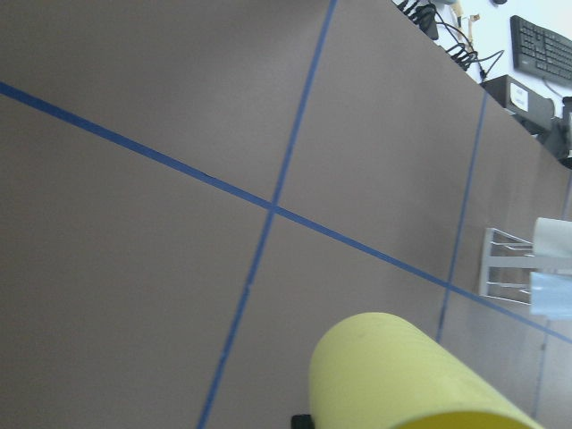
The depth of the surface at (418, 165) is 70cm.
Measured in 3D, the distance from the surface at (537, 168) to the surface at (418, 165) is 43cm.
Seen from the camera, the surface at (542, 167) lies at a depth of 96cm.
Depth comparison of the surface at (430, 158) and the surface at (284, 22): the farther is the surface at (430, 158).
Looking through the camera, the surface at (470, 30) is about 99cm away.
